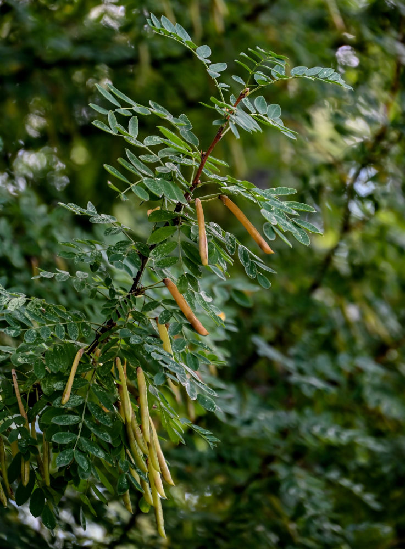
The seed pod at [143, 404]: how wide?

About 0.2 inches

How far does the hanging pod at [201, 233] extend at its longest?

About 1.5 inches

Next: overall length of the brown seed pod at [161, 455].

About 1.7 inches

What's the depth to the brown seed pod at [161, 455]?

About 19.8 inches

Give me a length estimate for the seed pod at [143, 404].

About 1.7 inches

